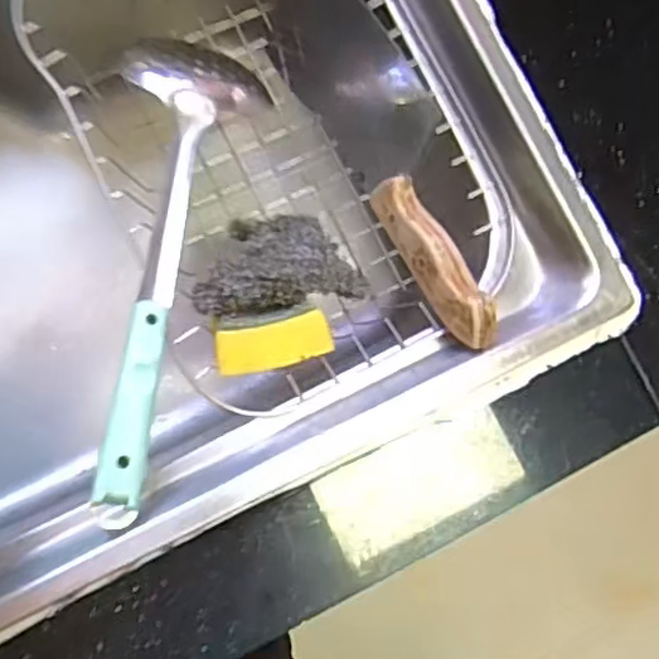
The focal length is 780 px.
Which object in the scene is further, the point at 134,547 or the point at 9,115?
the point at 9,115

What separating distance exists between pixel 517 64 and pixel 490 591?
99.2cm

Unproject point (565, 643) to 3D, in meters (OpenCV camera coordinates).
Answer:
(0.377, 0.505, 1.285)

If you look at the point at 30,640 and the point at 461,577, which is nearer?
the point at 30,640

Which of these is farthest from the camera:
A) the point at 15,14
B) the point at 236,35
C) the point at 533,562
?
the point at 533,562

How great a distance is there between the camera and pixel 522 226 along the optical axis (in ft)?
1.64

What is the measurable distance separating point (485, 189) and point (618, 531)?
958 millimetres

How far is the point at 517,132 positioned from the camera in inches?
19.46

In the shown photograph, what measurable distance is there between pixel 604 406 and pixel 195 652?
0.28 meters

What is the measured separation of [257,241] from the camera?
20.36 inches

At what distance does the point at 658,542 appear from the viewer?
1303mm

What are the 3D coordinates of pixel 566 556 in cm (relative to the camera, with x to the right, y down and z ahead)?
(37.7, 36.4, 128.1)

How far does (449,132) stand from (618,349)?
17.3 cm

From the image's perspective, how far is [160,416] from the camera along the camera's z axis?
0.63 m

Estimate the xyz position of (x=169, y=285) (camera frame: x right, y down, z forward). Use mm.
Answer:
(-94, -26, 454)

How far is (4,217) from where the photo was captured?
66.8cm

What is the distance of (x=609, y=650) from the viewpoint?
1301mm

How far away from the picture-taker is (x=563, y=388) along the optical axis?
1.591 ft

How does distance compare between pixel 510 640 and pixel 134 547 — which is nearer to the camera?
pixel 134 547

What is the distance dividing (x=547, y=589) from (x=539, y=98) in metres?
0.98

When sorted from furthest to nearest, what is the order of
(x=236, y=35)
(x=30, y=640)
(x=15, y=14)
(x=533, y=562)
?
(x=533, y=562) > (x=236, y=35) > (x=15, y=14) > (x=30, y=640)

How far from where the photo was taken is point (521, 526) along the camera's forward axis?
4.180ft

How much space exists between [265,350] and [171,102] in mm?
166
